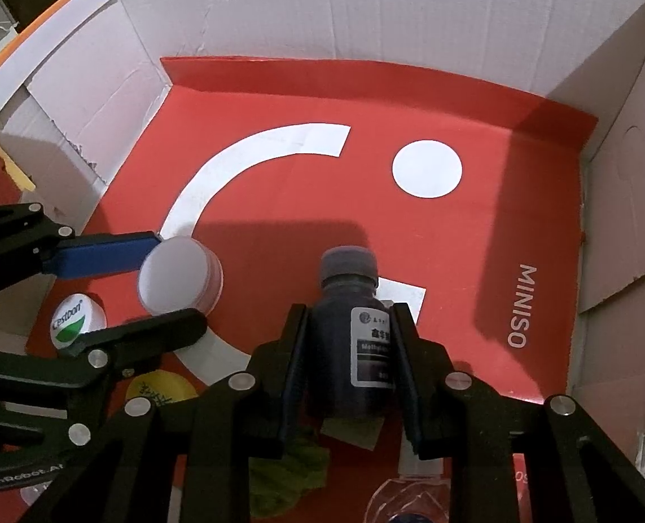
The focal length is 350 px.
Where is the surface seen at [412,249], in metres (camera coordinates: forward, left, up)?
(0.138, -0.037, 0.004)

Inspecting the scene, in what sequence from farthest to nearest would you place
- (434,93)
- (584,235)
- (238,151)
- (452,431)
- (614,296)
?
(238,151), (434,93), (584,235), (614,296), (452,431)

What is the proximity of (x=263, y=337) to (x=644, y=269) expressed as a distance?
14.1 cm

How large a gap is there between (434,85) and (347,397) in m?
0.139

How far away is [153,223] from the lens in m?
0.168

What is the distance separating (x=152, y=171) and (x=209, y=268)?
0.293 feet

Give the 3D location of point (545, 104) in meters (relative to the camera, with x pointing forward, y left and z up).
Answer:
(0.121, -0.100, 0.069)

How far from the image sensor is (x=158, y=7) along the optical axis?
0.476 feet

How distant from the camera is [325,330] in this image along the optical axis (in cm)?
10.5

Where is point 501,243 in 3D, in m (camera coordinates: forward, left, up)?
(0.130, -0.073, 0.006)

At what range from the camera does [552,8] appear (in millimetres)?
83

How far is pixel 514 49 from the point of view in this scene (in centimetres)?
10.8

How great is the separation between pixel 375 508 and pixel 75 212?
217 millimetres

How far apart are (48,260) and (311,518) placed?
143 millimetres

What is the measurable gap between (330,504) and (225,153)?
17.1 centimetres

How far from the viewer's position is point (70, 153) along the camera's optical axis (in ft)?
0.523

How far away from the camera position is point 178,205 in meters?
0.169

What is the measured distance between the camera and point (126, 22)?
0.154m

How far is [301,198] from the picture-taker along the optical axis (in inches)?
6.22

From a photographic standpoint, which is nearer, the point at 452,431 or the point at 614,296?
the point at 452,431

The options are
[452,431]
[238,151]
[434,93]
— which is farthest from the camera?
[238,151]

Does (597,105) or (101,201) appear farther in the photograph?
(101,201)

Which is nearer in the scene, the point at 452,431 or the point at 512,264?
the point at 452,431
